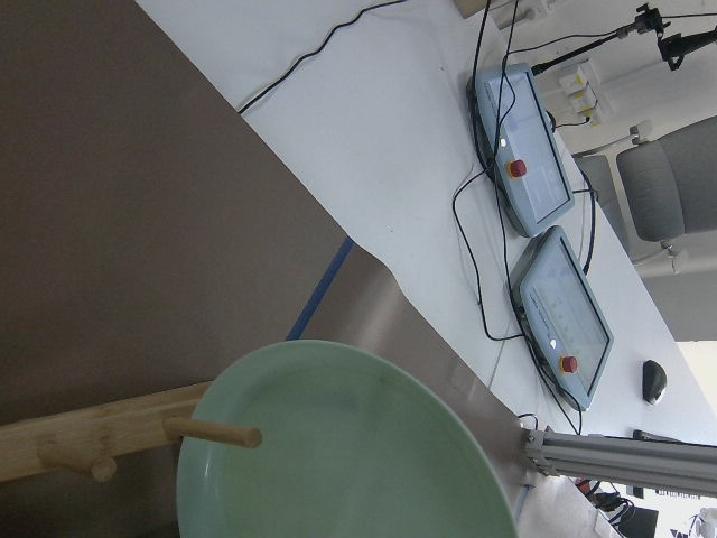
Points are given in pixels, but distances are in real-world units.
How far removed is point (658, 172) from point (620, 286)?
1.078 metres

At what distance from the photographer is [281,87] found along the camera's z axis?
1.987ft

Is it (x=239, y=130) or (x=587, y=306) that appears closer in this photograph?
(x=239, y=130)

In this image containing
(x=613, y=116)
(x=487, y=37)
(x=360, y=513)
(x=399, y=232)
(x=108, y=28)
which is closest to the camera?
(x=360, y=513)

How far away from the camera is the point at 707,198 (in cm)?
203.0

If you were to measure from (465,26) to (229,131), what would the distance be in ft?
2.144

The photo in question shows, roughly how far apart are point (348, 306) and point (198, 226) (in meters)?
0.161

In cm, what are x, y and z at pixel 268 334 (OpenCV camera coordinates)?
(-7.4, 5.2, 42.9)

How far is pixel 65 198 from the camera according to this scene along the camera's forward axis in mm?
337

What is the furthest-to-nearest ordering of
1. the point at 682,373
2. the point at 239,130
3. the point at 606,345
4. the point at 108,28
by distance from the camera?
the point at 682,373
the point at 606,345
the point at 239,130
the point at 108,28

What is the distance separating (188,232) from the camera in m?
0.393

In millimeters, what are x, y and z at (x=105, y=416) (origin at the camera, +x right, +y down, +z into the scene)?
(-139, 80, 286)

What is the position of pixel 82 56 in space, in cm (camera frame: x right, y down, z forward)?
(-19.0, -14.8, 35.7)

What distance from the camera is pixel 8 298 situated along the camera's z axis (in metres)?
0.308

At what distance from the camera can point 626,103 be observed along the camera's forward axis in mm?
2268

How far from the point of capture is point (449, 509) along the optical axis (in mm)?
225

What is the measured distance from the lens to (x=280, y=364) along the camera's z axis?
0.261 meters

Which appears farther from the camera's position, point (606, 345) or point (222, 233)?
point (606, 345)

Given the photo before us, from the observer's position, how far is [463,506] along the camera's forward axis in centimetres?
22.0

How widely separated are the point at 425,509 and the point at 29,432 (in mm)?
205

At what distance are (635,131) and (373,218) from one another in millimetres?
1718

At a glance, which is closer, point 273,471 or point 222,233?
point 273,471

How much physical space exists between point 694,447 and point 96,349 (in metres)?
0.572
